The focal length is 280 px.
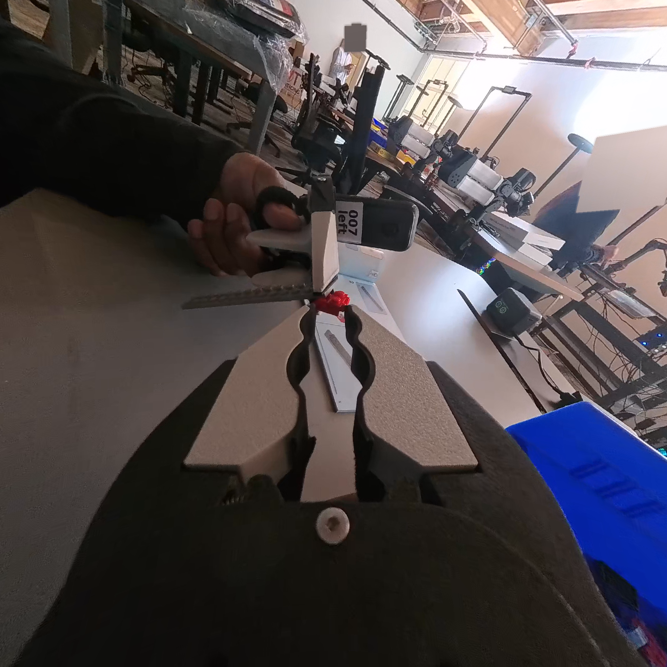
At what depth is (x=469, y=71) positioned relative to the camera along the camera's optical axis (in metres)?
4.919

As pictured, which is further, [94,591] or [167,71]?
[167,71]

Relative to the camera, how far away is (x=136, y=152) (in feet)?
0.771

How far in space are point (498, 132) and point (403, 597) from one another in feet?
17.425

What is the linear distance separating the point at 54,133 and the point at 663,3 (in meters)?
5.570

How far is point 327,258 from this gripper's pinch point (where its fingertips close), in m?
0.030

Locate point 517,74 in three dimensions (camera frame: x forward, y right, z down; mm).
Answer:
(4387, 2883, -4065)

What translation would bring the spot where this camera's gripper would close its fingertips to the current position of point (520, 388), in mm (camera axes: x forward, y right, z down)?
(248, 269, 94)

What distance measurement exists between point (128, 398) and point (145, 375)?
1.7 cm

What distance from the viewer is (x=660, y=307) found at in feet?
7.641

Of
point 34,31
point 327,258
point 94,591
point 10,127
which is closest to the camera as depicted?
point 94,591

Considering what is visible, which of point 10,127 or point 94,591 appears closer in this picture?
point 94,591

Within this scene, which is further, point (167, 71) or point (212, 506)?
point (167, 71)

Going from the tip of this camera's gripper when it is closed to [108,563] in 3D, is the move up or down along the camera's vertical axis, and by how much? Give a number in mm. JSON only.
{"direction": "down", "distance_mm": 54}

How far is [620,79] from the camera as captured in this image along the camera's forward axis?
3.299 meters

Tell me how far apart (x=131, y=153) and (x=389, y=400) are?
29.5cm

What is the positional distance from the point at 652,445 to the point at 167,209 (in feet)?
9.795

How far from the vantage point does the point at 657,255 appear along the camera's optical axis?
2.464 m

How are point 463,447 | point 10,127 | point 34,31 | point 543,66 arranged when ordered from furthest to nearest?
point 543,66 → point 34,31 → point 10,127 → point 463,447

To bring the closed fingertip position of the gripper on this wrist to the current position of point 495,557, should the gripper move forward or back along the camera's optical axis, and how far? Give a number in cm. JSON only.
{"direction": "back", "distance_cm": 10.6}

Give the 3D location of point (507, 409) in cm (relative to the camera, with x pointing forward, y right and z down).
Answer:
(34.4, 21.4, 9.3)

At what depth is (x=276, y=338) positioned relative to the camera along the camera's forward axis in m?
0.106

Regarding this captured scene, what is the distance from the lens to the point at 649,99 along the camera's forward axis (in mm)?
3059

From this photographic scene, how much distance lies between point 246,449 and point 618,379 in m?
3.165

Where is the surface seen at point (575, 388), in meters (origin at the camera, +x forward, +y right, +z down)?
(2.865, 2.477, 0.560)

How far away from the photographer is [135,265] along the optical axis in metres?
0.223

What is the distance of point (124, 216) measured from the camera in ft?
0.841
